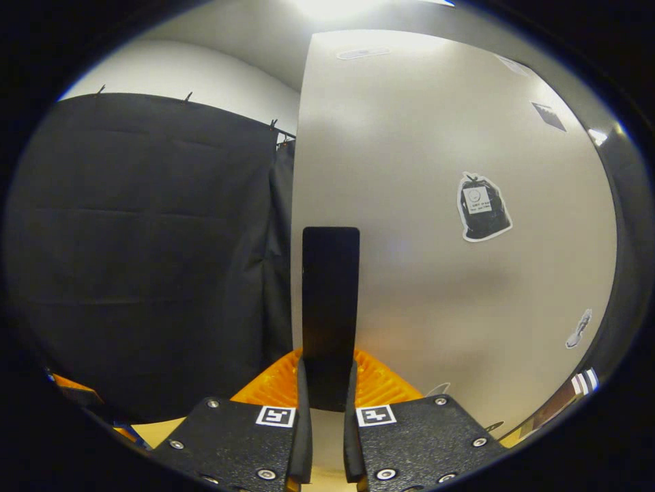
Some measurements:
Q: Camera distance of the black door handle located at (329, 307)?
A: It's about 4.9 in away.
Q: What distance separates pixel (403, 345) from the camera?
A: It's about 5.4 in away.
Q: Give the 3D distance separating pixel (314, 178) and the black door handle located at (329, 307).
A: Somewhere around 4.3 in.
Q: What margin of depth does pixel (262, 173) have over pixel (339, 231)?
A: It's 19.8 in deeper.
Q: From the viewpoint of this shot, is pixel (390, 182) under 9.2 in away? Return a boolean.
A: True
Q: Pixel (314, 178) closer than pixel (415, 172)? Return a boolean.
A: False
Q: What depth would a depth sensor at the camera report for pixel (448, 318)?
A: Somewhere near 5.0 in.
